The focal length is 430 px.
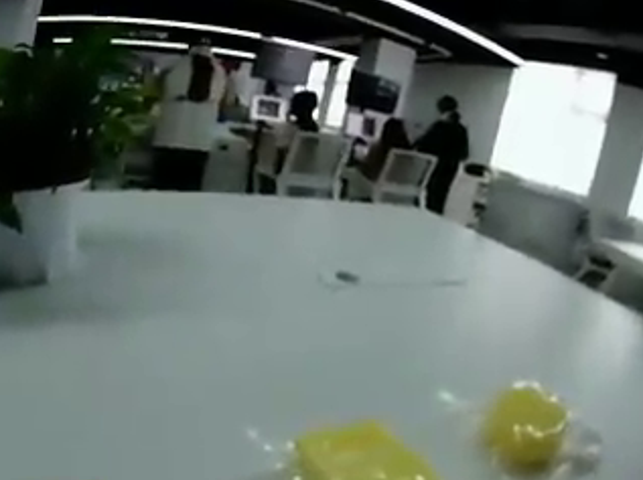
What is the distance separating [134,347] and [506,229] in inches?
60.18

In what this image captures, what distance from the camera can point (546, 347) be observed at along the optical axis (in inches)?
22.00

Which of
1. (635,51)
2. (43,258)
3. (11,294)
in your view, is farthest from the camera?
(635,51)

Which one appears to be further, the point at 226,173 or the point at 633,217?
the point at 633,217

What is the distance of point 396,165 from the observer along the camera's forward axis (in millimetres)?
3116

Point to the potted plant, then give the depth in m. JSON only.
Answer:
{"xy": [25, 154], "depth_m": 0.403}

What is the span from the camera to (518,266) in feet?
3.22

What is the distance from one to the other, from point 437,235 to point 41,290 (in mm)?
913

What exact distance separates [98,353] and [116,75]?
34.5cm

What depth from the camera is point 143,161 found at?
296.7 cm

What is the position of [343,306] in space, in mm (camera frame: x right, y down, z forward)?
(30, 90, 572)

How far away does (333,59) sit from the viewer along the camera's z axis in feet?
19.57

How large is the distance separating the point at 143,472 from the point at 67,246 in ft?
1.21

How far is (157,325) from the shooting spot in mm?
438

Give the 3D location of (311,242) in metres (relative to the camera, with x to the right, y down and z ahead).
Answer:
(-0.019, 0.004, 0.827)

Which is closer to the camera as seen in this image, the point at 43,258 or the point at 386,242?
the point at 43,258

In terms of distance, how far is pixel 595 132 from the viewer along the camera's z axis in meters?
4.08

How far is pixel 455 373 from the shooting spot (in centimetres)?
45.4

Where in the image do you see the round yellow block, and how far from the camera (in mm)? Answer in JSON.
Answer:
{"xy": [524, 428], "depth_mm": 310}
